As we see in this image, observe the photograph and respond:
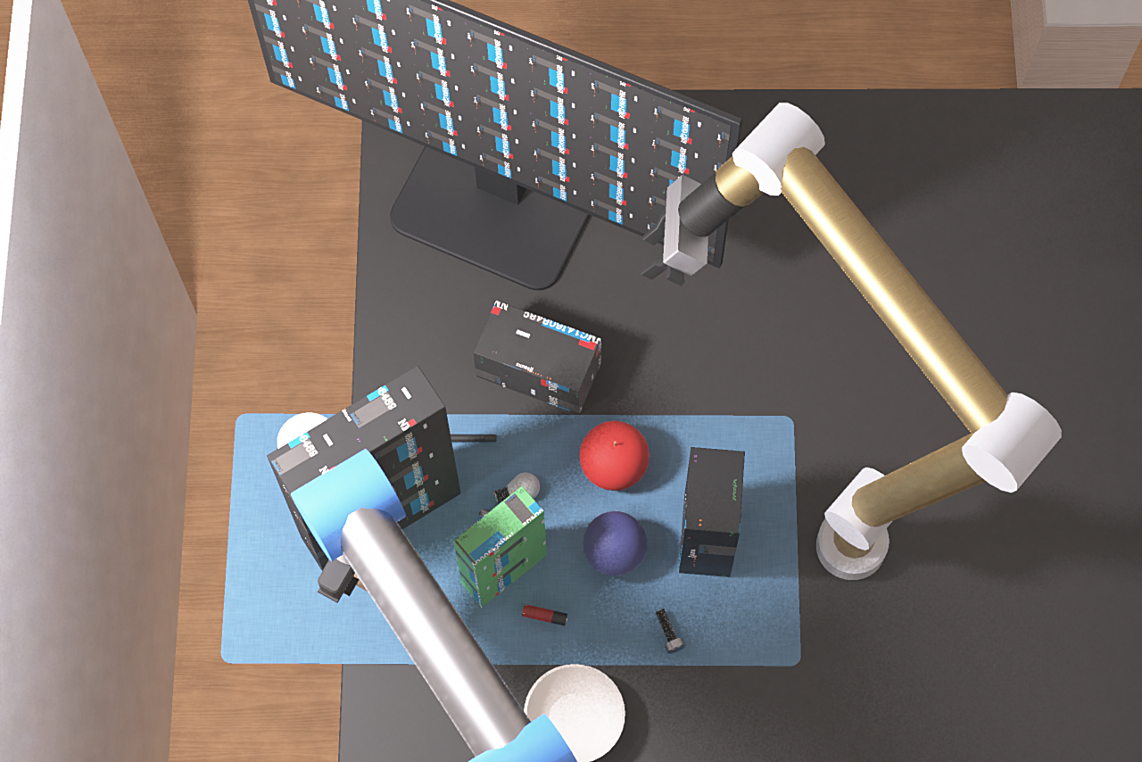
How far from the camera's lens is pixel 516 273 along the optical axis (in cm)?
264.8

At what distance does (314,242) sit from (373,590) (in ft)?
5.10

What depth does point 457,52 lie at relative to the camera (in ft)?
7.73

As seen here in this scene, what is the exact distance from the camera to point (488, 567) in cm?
239.6

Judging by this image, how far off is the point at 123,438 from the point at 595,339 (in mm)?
724

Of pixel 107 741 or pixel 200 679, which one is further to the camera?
pixel 200 679

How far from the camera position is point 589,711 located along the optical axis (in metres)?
2.47

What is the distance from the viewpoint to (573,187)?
2.54 m

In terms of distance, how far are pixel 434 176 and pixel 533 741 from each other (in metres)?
0.97

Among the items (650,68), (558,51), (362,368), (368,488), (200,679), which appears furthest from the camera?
(650,68)

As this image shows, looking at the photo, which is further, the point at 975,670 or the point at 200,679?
the point at 200,679

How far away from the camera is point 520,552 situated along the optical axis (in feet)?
8.02

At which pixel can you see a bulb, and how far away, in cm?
(516, 484), 253.5 cm

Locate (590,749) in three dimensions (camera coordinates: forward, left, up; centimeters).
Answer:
(244.5, -2.1, -40.5)

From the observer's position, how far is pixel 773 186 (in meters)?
2.12

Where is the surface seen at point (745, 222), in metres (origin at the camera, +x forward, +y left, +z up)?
(2.680, -0.210, 0.191)

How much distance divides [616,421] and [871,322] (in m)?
0.34

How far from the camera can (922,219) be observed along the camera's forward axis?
268.0cm
